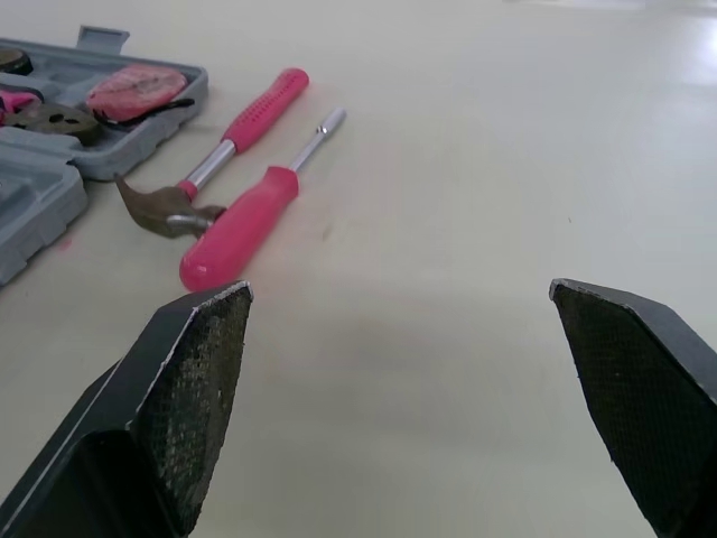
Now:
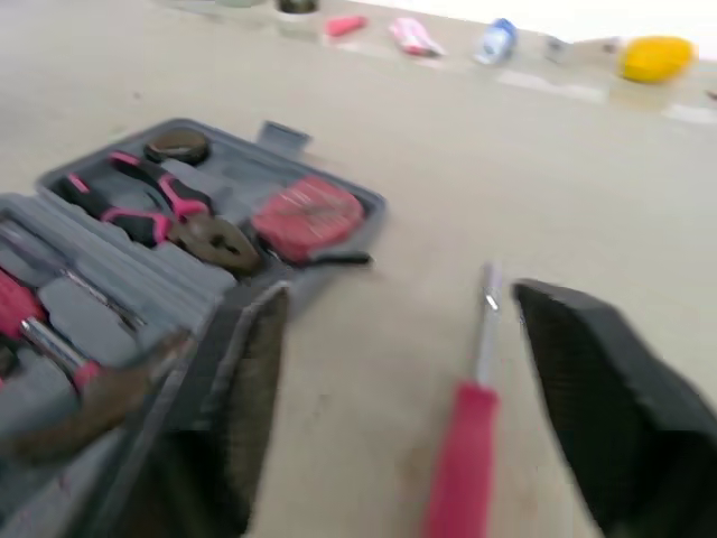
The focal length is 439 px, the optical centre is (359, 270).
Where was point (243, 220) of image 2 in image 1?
[78, 103]
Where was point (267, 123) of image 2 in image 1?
[83, 28]
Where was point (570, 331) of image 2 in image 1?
on the gripper
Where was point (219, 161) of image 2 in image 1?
[44, 72]
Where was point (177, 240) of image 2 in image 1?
[14, 124]
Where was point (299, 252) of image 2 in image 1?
[133, 113]
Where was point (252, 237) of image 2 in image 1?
[88, 111]
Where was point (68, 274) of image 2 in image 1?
out of view
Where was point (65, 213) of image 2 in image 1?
out of view
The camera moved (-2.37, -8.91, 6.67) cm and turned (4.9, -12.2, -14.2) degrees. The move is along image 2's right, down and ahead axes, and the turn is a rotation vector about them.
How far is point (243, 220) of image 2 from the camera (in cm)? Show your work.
Same point in image 1: (78, 103)
Lens distortion: small
Corrected for the turn = (78, 103) rotated by (-4.9, 12.2, 14.2) degrees = (238, 113)
Disparity in y = 113 - 220 = -107 px
Pixels from centre = 113 - 270 = -157 px
Depth = (focal length · move down - pixels from centre · move ahead) / disparity = (439 · (-8.91) - (-157) · 6.67) / (-107) = (-3911.49 - (-1047.19)) / (-107) = -2864.3 / (-107) = 26.8 cm
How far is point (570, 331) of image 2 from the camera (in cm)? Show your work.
Same point in image 1: it moves with the camera, so can't triangulate
Estimated depth ≈ 7.6 cm
